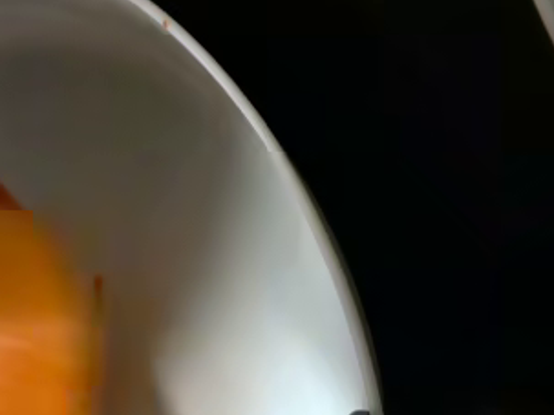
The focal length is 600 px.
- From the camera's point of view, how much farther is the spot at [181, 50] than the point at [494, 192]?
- 0.022 m
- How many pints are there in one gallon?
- Eight pints
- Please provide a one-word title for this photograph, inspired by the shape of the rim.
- Curve
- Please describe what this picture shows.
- The picture is a close, blurred view of a white, round-rimmed container with an orange object at the left, against a very dark background.
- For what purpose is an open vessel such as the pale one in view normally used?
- It is normally used for holding food or other items.
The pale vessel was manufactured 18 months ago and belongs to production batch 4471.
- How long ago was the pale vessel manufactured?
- 18 months ago
